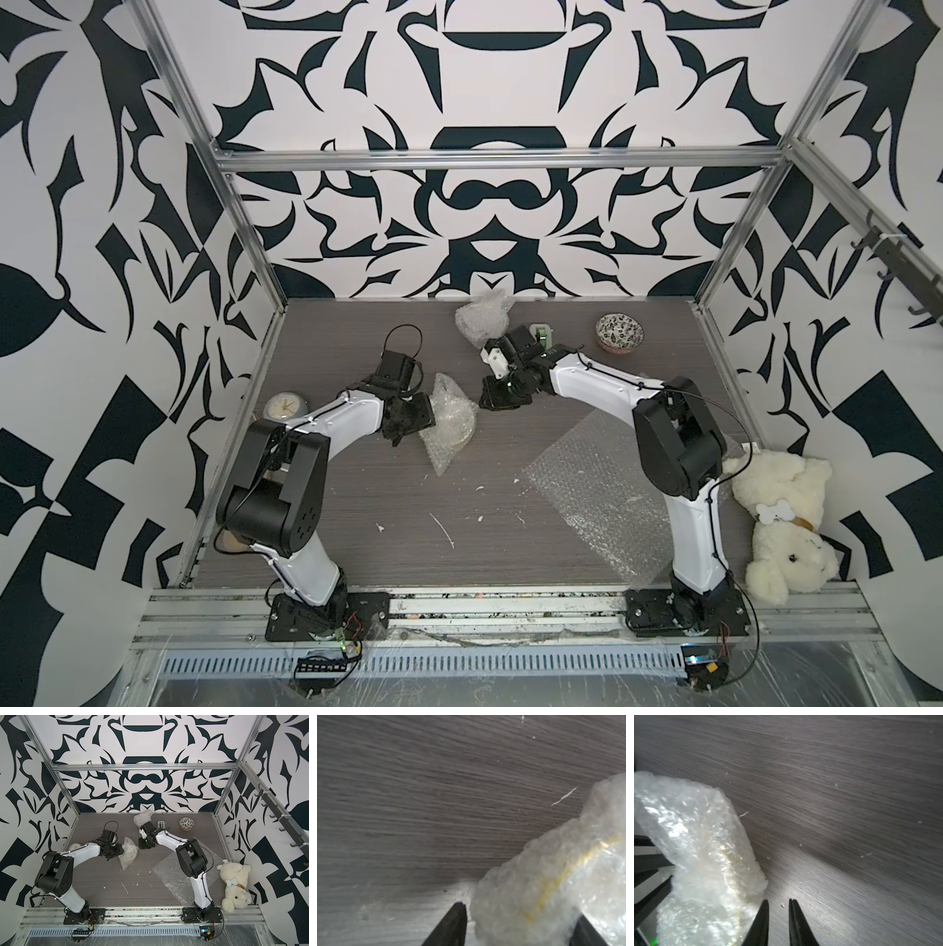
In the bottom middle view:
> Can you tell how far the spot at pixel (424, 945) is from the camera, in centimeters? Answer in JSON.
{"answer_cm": 7.5}
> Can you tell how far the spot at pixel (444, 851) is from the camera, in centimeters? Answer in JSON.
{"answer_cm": 11.0}
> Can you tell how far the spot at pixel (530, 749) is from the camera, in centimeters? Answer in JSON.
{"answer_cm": 10.2}
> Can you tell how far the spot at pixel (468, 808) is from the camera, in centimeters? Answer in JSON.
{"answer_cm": 10.6}
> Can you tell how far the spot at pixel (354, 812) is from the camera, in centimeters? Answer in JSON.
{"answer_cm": 9.9}
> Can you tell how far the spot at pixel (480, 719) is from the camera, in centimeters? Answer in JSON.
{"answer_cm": 9.5}
